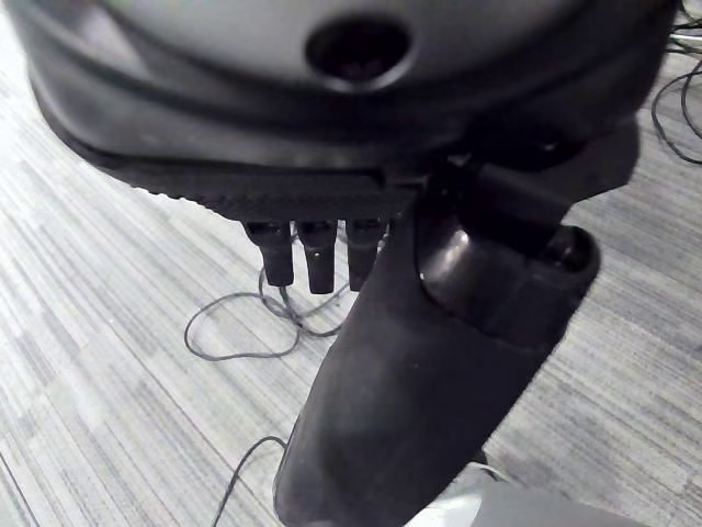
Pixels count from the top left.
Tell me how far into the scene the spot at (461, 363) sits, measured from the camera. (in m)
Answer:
0.062
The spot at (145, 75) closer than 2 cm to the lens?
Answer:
No.
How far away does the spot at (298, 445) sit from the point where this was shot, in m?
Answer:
0.109
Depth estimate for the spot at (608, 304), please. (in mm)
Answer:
575
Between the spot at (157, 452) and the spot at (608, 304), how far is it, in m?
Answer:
0.873
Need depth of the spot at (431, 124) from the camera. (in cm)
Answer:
5.0
